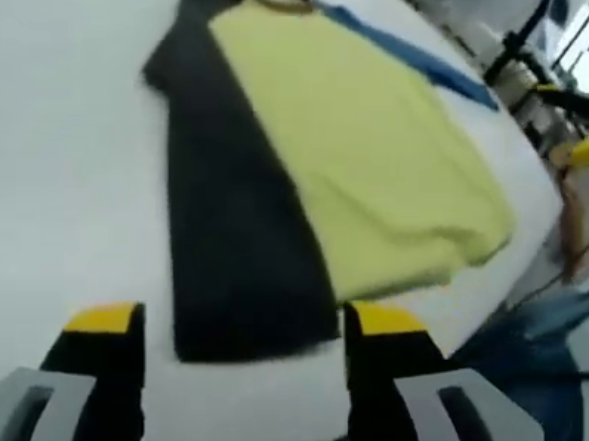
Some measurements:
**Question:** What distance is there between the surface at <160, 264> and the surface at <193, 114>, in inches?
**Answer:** around 4 in

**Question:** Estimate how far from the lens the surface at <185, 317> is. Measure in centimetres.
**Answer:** around 14 cm

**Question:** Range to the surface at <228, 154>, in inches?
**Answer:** around 7 in

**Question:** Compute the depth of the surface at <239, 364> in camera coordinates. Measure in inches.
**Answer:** around 6 in

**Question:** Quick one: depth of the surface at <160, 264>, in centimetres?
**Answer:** around 16 cm

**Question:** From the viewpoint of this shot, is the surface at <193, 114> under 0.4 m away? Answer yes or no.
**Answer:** yes

